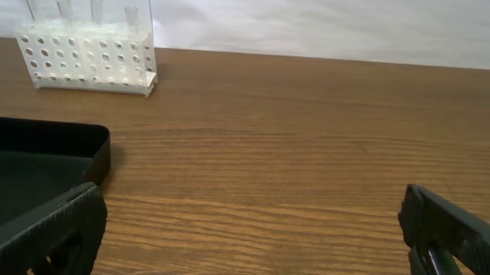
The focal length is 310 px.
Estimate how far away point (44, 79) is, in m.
0.457
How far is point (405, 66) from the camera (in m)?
0.624
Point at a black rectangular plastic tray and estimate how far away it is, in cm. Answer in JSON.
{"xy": [22, 159], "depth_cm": 33.2}
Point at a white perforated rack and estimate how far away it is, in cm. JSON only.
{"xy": [83, 55], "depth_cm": 43.5}
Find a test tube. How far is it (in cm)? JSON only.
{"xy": [96, 2], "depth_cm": 56.5}
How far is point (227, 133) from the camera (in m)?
0.401
